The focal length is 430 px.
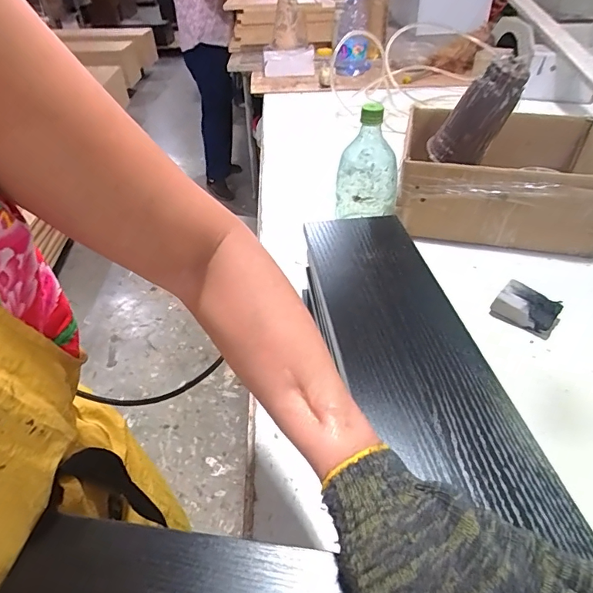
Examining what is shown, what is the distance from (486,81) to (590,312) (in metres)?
0.35

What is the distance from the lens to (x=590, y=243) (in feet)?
2.09

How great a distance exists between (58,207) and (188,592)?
0.21 metres

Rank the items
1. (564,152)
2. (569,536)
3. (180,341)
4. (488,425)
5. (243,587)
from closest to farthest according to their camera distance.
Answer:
1. (243,587)
2. (569,536)
3. (488,425)
4. (564,152)
5. (180,341)

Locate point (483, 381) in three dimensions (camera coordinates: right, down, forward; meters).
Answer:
(0.150, 0.068, 0.345)

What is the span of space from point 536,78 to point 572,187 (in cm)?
88.4

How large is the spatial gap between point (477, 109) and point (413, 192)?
150 mm

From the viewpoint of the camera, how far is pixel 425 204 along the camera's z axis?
675 millimetres

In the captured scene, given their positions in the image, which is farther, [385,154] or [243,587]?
[385,154]

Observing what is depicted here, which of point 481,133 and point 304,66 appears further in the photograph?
point 304,66

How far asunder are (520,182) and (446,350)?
0.37 metres

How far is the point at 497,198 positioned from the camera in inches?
25.07

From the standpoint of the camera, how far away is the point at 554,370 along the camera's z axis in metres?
0.51

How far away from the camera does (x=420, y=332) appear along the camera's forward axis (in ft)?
1.26

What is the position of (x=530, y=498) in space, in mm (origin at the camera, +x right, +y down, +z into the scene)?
(150, 130, 277)

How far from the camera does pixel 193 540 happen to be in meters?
0.25

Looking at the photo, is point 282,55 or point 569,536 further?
point 282,55

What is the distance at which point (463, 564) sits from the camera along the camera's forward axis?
196 mm

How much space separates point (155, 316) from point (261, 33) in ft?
4.48

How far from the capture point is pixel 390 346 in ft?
1.24

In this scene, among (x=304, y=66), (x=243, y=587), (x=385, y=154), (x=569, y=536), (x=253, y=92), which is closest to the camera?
(x=243, y=587)

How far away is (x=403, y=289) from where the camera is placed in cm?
43.3

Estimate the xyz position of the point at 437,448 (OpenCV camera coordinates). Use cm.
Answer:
(10.0, 10.8, 30.5)
